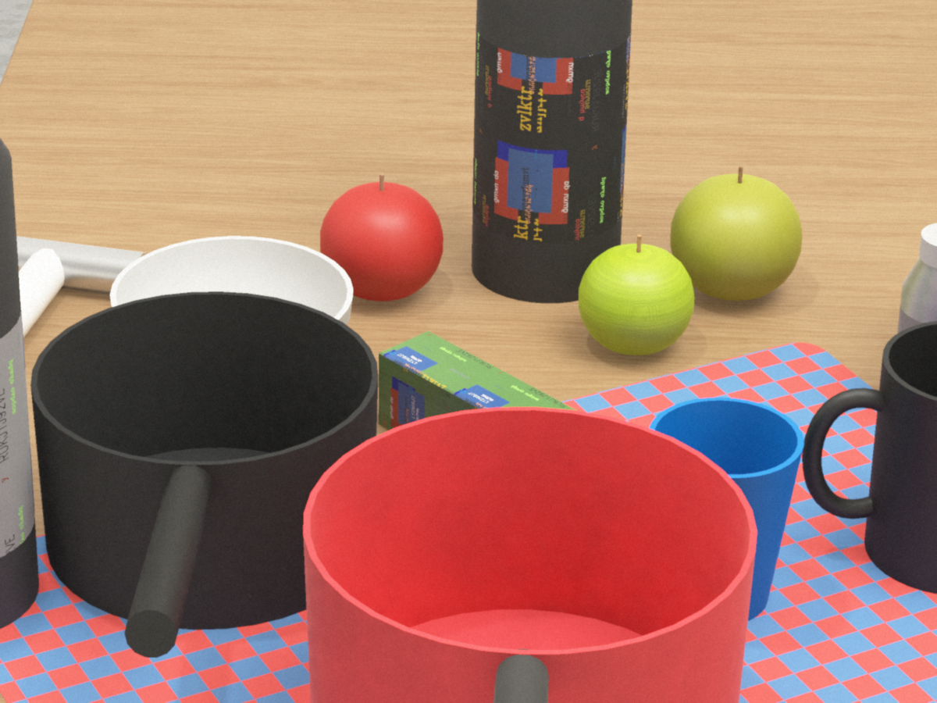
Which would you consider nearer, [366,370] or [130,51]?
[366,370]

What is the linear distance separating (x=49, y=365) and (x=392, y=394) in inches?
7.82

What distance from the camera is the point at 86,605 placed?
145.3 centimetres

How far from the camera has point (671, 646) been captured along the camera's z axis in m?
1.247

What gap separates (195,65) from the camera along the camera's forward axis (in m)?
2.013

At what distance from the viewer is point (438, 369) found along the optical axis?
61.72 inches

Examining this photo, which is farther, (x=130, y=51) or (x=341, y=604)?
(x=130, y=51)

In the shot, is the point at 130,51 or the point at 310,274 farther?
the point at 130,51

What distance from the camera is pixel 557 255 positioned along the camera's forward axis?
1714mm

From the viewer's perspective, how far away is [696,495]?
1.372 m

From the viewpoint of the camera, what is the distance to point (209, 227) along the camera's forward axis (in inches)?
71.07

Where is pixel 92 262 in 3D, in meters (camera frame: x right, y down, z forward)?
(-0.217, -0.051, 1.715)

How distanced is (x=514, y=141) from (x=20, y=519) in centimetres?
40.7

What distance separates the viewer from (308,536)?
1.300m

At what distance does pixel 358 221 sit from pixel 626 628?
35.6 cm

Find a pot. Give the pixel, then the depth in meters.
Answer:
[197, 410], 1.564 meters

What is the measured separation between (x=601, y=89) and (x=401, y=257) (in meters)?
0.148

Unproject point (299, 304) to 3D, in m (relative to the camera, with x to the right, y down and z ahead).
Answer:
(-0.087, -0.024, 1.525)
